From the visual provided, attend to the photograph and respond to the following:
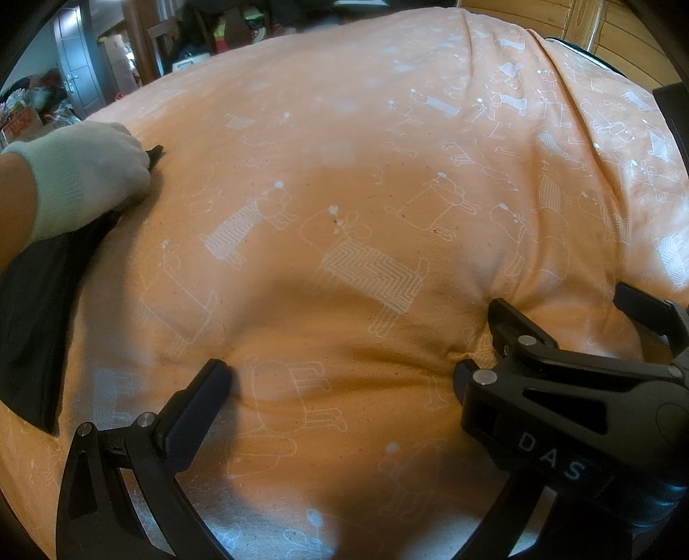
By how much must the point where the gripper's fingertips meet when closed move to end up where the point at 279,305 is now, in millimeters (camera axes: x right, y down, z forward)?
(-29, -26, 7)

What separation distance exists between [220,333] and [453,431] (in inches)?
5.06

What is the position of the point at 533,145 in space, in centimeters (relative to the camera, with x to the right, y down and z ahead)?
(17.8, -13.0, 16.6)

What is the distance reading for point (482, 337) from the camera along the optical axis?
11.5cm

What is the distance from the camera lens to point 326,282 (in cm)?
13.7

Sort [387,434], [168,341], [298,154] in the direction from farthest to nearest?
[298,154] > [168,341] > [387,434]

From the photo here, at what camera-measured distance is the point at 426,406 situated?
105mm

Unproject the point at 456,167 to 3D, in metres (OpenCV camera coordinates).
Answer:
(0.089, -0.090, 0.169)

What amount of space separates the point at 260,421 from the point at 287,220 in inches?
4.58

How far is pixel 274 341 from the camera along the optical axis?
0.427 ft

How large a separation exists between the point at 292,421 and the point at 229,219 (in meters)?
0.136

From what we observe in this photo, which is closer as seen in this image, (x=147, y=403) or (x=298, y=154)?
(x=147, y=403)

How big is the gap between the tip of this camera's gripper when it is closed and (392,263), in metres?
0.057

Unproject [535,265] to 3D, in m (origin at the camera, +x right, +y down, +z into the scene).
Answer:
(0.114, -0.014, 0.122)

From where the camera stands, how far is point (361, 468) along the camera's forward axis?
3.72 inches

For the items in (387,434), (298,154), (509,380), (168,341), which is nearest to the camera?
(509,380)

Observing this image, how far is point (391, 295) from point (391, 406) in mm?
53

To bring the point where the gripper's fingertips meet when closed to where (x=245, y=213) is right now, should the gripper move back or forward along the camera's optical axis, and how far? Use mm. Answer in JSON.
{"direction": "forward", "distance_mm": 41}

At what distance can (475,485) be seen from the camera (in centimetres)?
8.2

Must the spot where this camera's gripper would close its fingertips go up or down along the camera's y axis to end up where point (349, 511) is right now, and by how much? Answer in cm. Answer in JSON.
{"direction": "down", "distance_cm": 5.9}

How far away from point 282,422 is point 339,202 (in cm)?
12.9

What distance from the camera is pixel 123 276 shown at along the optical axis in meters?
0.176

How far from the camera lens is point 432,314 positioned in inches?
4.77

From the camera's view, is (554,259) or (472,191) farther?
(472,191)

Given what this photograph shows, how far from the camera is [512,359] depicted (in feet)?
0.265

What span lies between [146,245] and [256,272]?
0.127 meters
